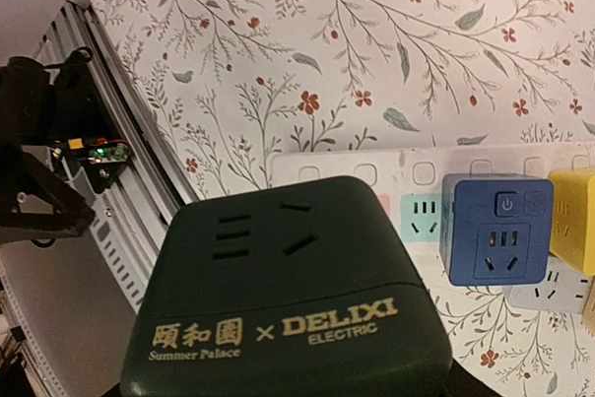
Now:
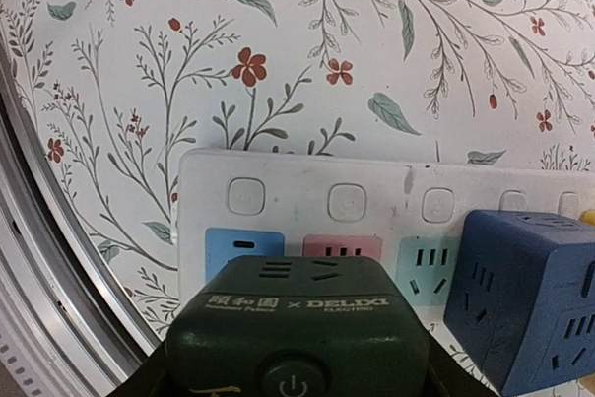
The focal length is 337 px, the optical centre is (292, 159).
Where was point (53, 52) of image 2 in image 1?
[183, 104]
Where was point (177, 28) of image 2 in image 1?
[262, 83]
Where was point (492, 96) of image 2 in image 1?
[471, 96]
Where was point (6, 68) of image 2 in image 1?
[147, 115]
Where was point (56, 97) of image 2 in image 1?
[189, 132]
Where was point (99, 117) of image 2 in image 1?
[220, 142]
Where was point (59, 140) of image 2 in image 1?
[194, 158]
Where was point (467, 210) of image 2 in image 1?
[444, 175]
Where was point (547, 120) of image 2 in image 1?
[523, 107]
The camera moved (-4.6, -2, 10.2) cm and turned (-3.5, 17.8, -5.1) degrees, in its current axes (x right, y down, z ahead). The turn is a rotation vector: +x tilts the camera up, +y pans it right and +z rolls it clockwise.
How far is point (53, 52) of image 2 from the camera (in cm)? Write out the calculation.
In image 1: (183, 104)
Lens distortion: too large to triangulate
Depth ≈ 16.8 cm
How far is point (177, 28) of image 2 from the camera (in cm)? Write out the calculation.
In image 1: (262, 83)
Lens distortion: too large to triangulate
Depth ≈ 16.7 cm
